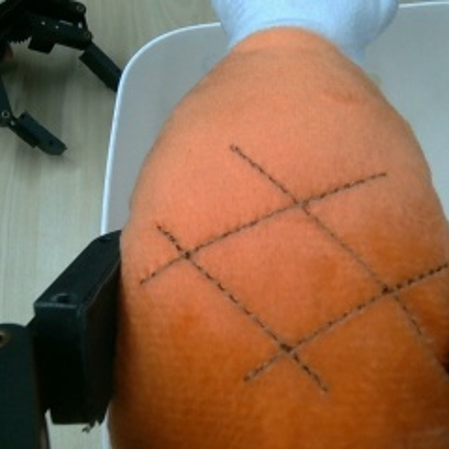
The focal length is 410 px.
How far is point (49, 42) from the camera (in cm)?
33.6
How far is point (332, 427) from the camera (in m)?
0.07
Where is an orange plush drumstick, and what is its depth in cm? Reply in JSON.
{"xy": [285, 272], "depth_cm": 6.7}
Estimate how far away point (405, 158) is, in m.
0.08
